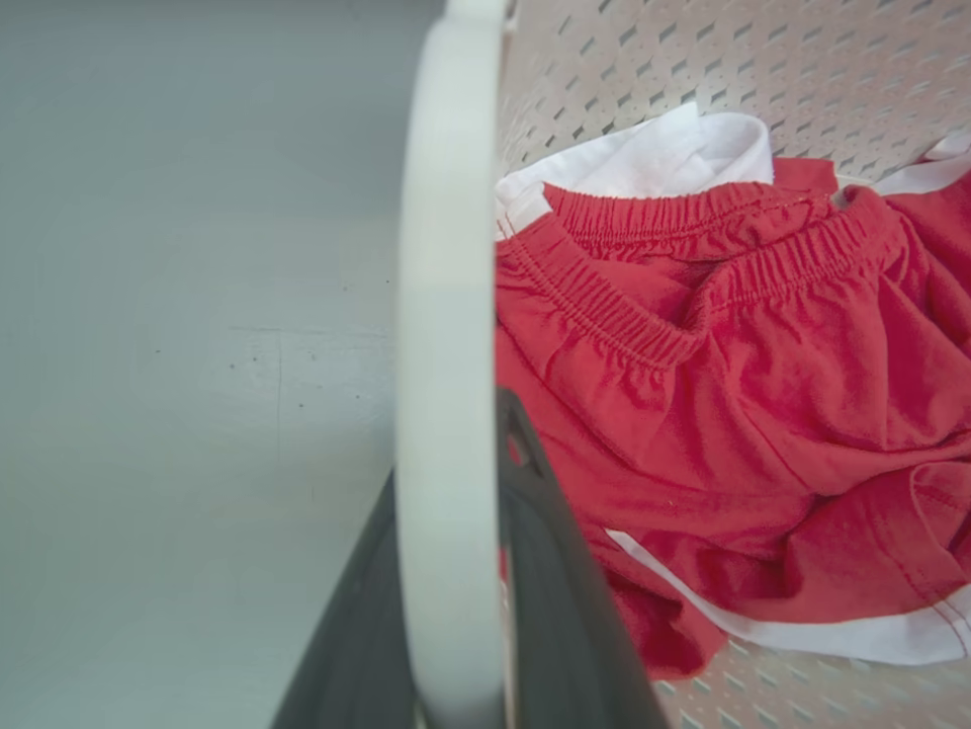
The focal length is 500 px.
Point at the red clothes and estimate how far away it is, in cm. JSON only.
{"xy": [762, 405], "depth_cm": 16.0}
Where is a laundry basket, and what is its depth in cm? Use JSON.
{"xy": [832, 61], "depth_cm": 15.7}
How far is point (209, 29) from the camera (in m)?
0.202
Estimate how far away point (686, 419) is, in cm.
16.4
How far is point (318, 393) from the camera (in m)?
0.210
